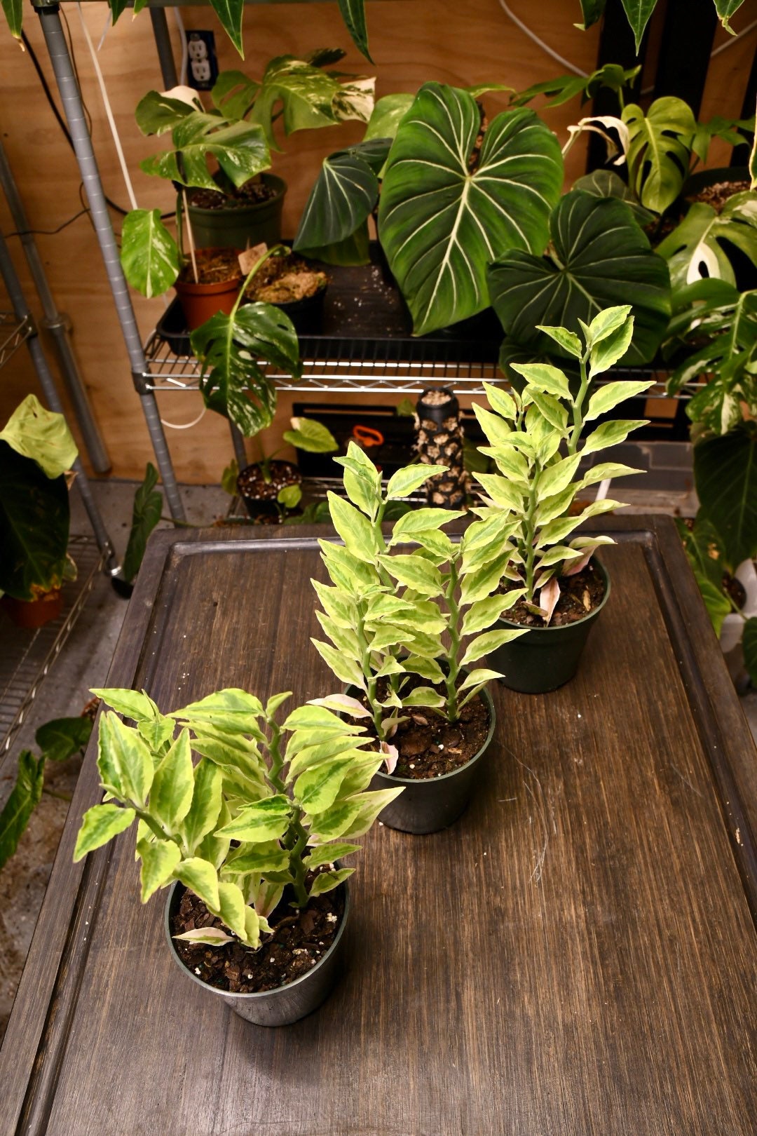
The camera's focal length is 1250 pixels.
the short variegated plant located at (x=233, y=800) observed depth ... 84.0cm
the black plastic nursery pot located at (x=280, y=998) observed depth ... 82.5cm
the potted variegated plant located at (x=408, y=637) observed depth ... 90.1cm
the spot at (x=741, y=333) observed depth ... 121.2cm
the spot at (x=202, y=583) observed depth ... 115.1cm
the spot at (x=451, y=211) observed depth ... 123.1cm
